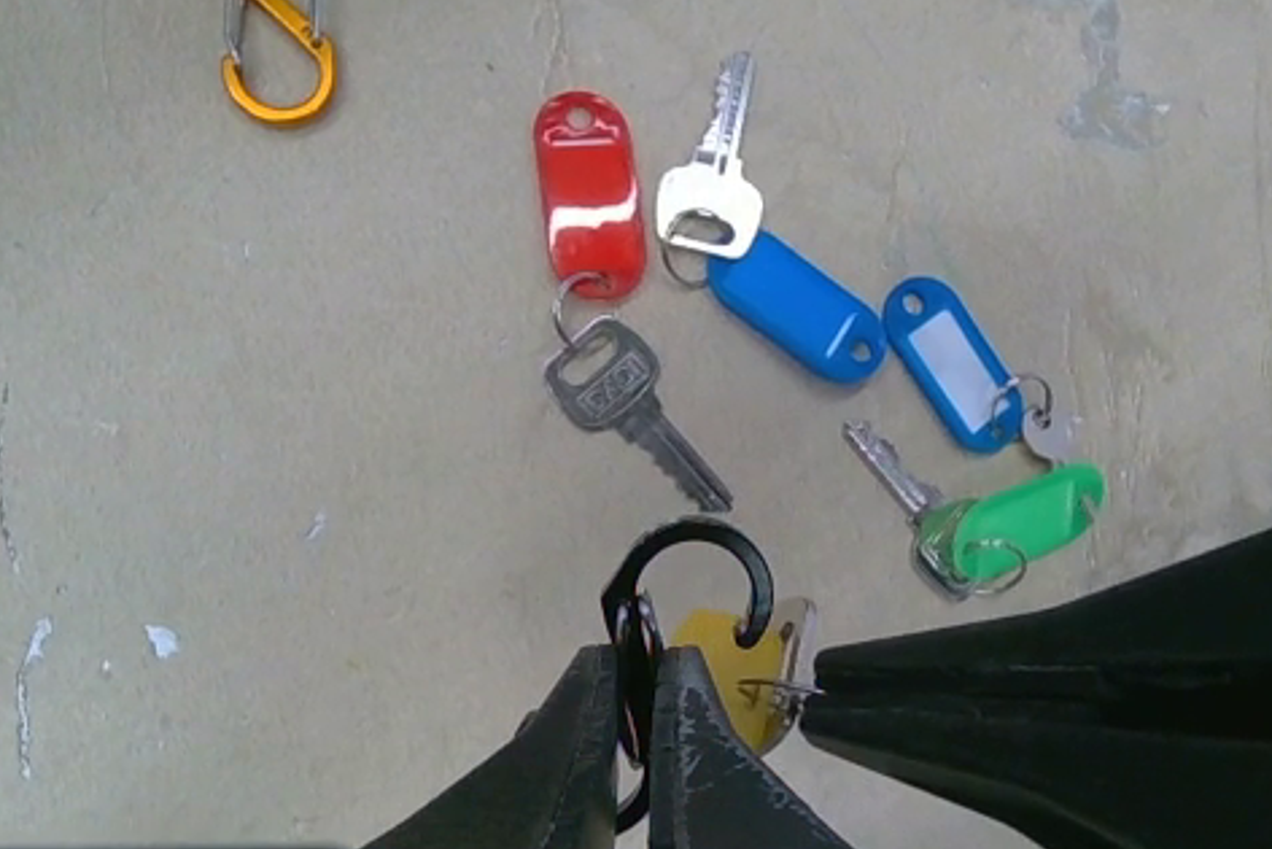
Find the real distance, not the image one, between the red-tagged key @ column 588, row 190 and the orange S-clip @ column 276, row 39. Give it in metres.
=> Just about 0.073 m.
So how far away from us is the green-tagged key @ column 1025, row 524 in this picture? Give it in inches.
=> Around 10.2 in.
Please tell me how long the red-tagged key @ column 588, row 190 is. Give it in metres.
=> It measures roughly 0.049 m.
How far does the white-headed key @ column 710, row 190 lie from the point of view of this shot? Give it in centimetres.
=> It's 24.7 cm away.
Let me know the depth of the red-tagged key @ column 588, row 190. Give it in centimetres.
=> Close to 23.7 cm.
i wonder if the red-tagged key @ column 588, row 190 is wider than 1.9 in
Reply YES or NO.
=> NO.
